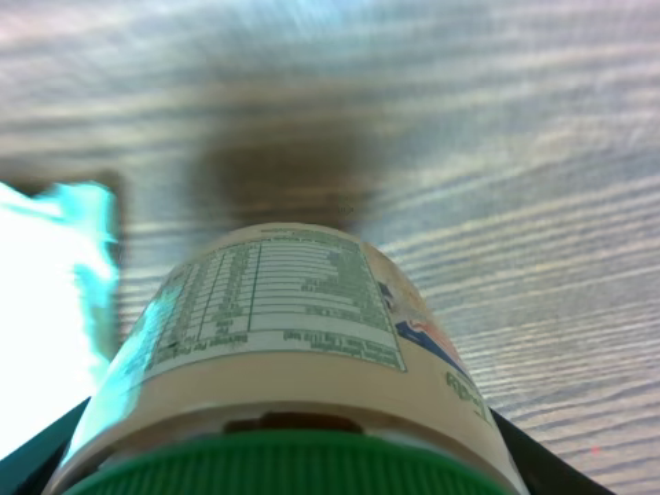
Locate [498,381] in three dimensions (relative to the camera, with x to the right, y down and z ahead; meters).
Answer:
(0.064, 0.051, 0.176)

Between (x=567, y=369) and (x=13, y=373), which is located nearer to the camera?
(x=13, y=373)

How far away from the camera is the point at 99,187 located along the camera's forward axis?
12.6cm

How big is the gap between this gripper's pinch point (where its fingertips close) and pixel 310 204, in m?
0.07

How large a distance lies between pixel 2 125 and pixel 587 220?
192 mm

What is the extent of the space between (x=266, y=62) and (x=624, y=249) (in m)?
0.14

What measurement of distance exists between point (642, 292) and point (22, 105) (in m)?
0.22

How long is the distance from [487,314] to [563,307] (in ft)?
0.09

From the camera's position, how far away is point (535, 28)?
0.13 metres

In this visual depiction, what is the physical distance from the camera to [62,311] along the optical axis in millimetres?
127

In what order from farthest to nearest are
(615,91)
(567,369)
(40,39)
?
(567,369) → (615,91) → (40,39)

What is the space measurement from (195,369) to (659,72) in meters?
0.16

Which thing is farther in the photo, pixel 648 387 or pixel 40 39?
pixel 648 387

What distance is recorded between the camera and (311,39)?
0.13 m

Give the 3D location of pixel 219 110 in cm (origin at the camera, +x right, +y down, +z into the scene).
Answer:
(-3.4, -4.2, 13.4)

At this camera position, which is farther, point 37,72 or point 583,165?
point 583,165

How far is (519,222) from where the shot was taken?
6.07 inches

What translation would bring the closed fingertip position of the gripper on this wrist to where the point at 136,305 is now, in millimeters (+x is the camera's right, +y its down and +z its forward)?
(-60, -14, 59)

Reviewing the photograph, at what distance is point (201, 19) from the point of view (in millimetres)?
125

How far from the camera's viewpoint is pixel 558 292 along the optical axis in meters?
0.17

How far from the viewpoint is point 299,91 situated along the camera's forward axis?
134mm

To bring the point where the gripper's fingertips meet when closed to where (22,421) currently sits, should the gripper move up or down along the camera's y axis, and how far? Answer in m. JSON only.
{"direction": "down", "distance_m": 0.025}

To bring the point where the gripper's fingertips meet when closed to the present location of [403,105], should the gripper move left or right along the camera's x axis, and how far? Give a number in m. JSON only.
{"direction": "right", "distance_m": 0.031}

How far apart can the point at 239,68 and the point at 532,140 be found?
9.3cm

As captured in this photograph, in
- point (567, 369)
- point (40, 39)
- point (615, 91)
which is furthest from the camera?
point (567, 369)

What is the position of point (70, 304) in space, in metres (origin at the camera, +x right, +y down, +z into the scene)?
(-0.077, 0.017, 0.126)

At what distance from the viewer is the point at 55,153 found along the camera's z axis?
0.437ft
